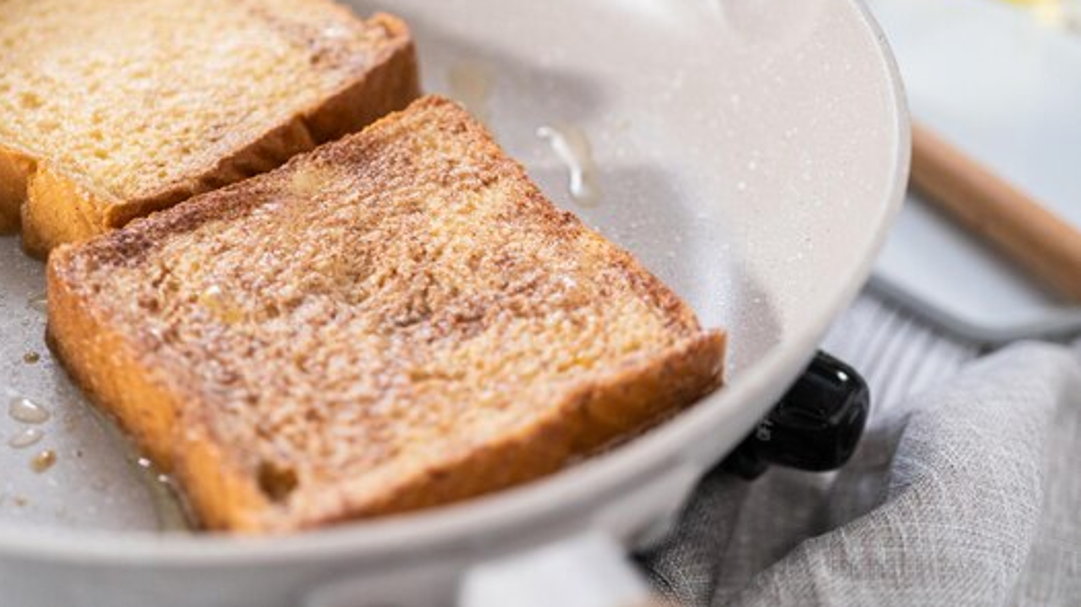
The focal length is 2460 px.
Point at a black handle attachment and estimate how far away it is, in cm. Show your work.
Pixel: (808, 422)
Edge pixels: (736, 474), (865, 381)
Apparent size = sqrt((865 - 736)^2 + (474 - 381)^2) = 159 px
Physical size ≈ 3.2 cm
Distance = focal length * physical size / apparent size = 2460 * 3.2 / 159 = 49.5 cm
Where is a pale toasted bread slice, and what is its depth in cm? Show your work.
Pixel: (369, 332)
Edge pixels: (54, 338), (715, 332)
Apparent size = sqrt((715 - 54)^2 + (338 - 332)^2) = 661 px
Physical size ≈ 12.8 cm
Distance = focal length * physical size / apparent size = 2460 * 12.8 / 661 = 47.6 cm
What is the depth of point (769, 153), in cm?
54.5
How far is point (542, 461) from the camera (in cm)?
44.9
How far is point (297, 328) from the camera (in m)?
0.47
